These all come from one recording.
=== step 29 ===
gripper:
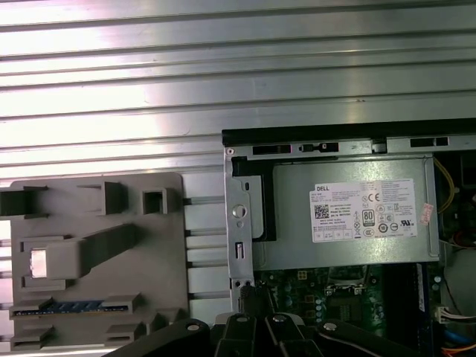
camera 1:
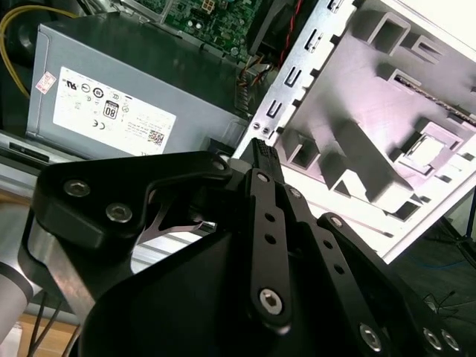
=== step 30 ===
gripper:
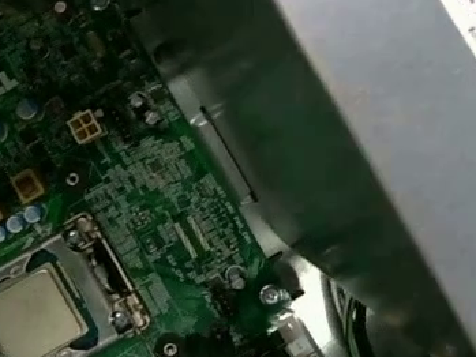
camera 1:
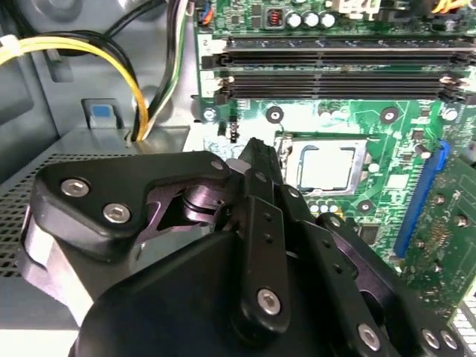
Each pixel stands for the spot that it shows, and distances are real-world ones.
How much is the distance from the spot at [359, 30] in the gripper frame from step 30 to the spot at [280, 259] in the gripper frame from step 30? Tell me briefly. Somewhere around 16.2 cm.
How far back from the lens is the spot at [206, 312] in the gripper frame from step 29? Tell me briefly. Somewhere near 36.8 cm.
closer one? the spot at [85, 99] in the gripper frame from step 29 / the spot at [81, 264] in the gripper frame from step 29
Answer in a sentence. The spot at [81, 264] in the gripper frame from step 29 sits closer.
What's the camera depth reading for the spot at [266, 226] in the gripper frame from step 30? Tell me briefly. It's 22.1 cm away.
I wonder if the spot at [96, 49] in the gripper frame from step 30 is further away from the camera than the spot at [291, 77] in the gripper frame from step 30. Yes
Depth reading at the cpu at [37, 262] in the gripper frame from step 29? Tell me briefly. Approximately 35.3 cm.
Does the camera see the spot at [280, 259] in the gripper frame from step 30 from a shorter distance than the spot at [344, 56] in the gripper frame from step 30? No
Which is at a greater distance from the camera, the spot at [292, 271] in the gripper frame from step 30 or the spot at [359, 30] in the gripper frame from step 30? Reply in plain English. The spot at [292, 271] in the gripper frame from step 30, by depth.
